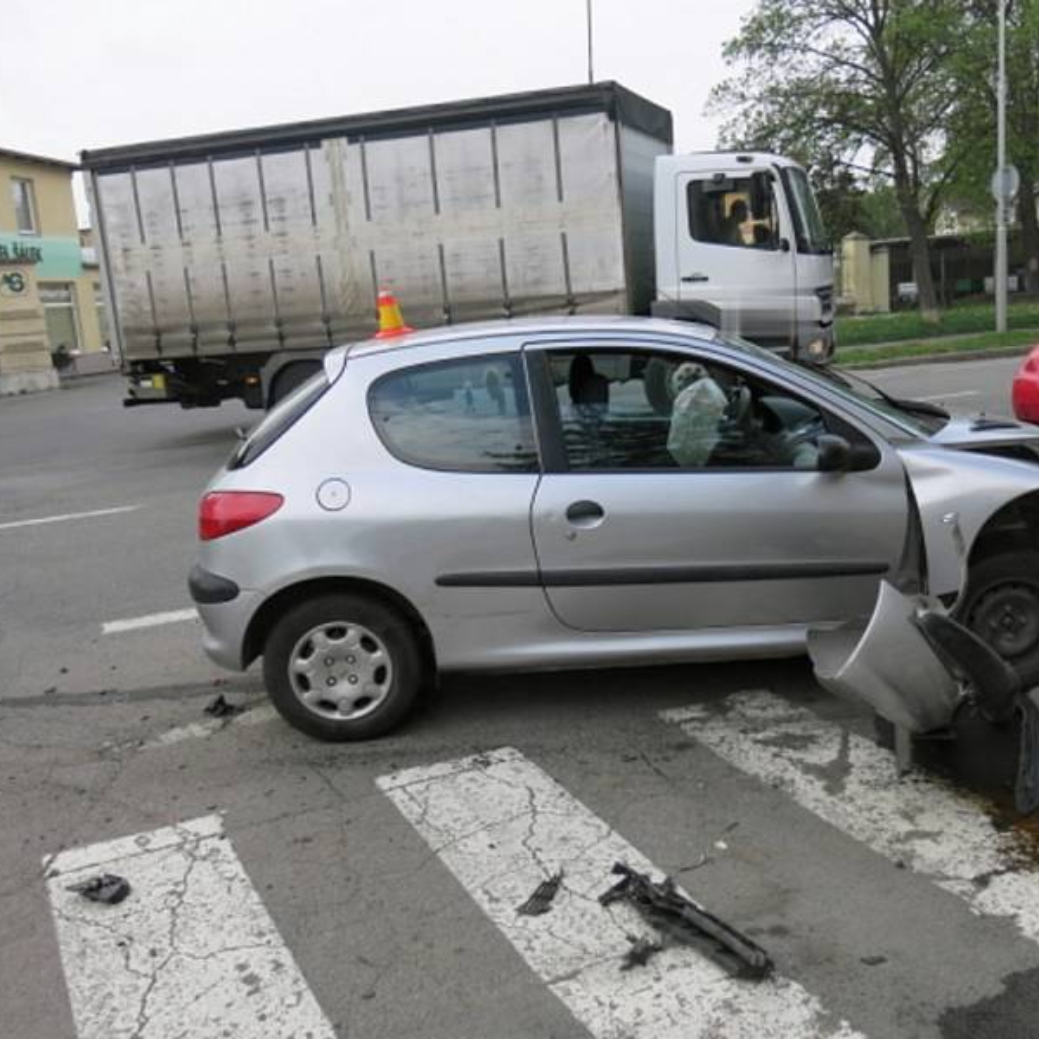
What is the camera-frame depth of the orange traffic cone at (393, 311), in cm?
602.3
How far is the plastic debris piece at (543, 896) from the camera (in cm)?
345.9
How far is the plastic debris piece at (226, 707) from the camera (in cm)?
518.9
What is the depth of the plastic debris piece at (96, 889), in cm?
363.7
